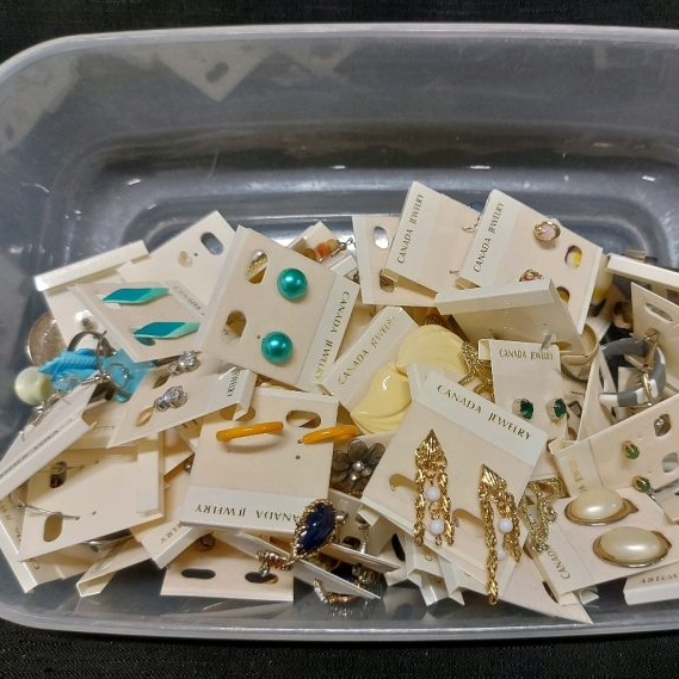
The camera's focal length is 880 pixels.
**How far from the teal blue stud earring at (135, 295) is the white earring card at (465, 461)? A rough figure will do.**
5 inches

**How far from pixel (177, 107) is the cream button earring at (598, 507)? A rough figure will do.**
10 inches

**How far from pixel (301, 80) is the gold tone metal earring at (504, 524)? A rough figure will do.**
8 inches

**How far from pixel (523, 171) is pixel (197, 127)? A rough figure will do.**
6 inches

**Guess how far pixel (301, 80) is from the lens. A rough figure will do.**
15 inches

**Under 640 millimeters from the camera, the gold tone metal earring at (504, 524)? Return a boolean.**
true

